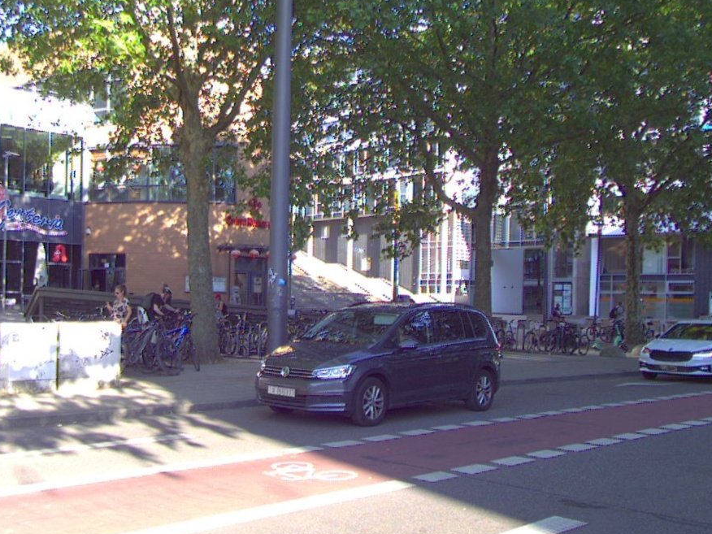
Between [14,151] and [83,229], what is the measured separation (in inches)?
262

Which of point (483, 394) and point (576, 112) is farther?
point (576, 112)

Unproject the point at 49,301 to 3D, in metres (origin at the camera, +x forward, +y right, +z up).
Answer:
(27.74, -11.02, -1.15)

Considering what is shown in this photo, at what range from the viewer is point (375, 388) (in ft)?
35.3

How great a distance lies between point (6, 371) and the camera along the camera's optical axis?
11.2m

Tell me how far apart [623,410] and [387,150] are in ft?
67.2

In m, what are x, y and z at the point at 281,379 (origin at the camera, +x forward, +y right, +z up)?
(10.94, -1.03, -1.47)

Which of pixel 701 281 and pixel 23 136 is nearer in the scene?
pixel 23 136

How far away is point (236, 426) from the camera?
396 inches

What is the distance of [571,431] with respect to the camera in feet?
35.2

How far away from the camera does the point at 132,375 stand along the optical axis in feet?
46.8

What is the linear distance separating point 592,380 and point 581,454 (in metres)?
10.2

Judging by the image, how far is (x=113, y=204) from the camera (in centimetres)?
4414

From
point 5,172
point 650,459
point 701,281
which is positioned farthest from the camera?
point 701,281

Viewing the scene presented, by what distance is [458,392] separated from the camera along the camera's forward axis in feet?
40.9

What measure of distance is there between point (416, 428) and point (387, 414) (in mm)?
895

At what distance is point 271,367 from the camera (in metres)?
11.1

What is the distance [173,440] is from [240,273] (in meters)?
41.7

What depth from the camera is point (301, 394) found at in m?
11.0

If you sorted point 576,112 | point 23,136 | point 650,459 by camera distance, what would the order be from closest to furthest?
point 650,459, point 576,112, point 23,136

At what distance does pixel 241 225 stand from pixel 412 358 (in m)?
34.8

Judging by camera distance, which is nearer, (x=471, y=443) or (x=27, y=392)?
(x=471, y=443)

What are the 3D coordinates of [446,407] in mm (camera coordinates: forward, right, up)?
(12768, 1332, -2085)
